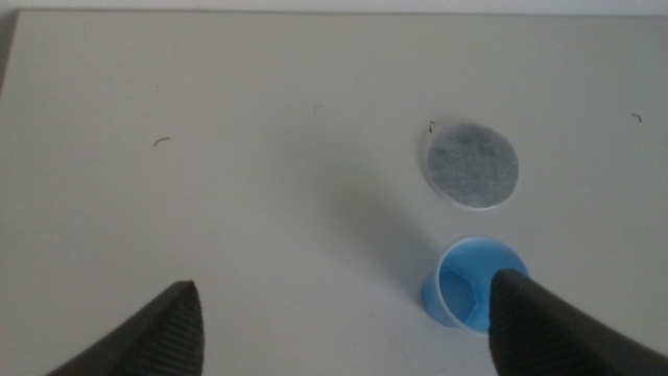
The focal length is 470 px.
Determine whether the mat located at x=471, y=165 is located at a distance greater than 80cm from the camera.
no
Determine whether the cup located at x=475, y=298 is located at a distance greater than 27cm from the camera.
yes
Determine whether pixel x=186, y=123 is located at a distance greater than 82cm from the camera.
no
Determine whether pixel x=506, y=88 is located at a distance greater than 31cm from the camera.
yes
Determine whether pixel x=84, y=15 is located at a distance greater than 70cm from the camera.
no
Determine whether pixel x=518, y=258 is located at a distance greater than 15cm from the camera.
yes
